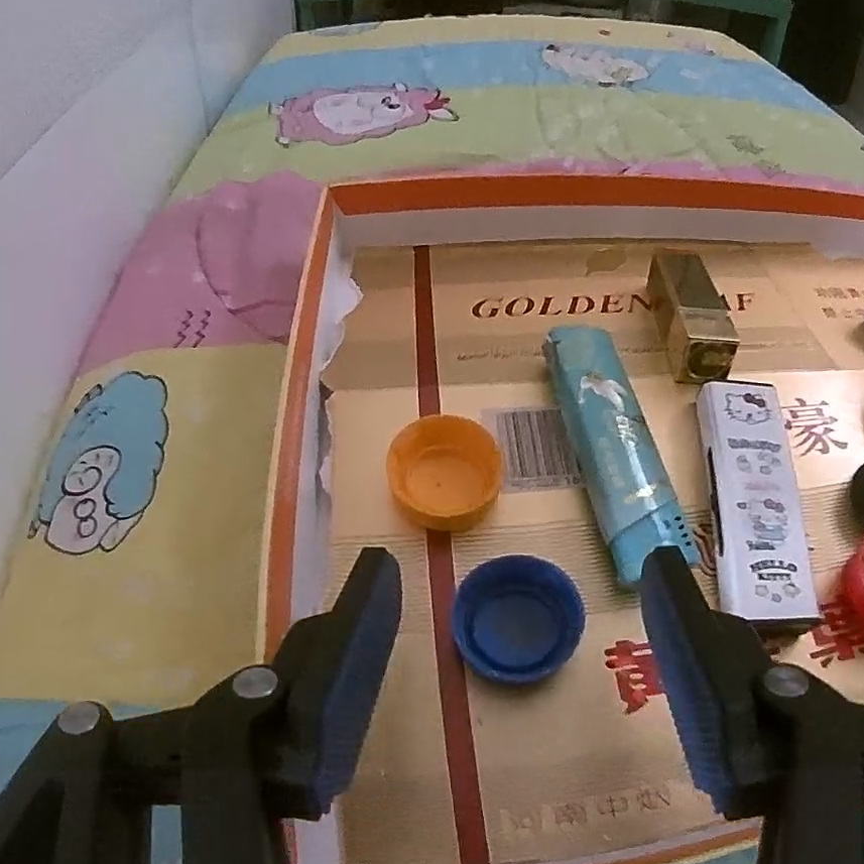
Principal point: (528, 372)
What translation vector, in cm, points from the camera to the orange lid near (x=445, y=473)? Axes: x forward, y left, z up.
(16.1, 2.1, -1.9)
